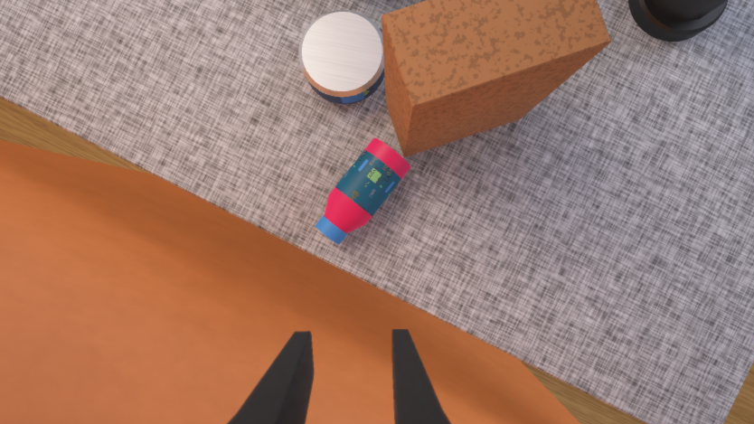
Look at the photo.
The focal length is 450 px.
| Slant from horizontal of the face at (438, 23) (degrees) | 0 |
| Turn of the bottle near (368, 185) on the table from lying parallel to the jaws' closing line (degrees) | 51 |
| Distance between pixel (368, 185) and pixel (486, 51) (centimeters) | 17.9 |
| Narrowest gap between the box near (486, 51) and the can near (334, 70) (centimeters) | 1.6 |
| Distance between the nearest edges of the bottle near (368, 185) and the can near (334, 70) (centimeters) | 4.4 |
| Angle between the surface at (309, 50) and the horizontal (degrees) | 0 |
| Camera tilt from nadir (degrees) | 3 |
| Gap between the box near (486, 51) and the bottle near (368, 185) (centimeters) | 0.7 |
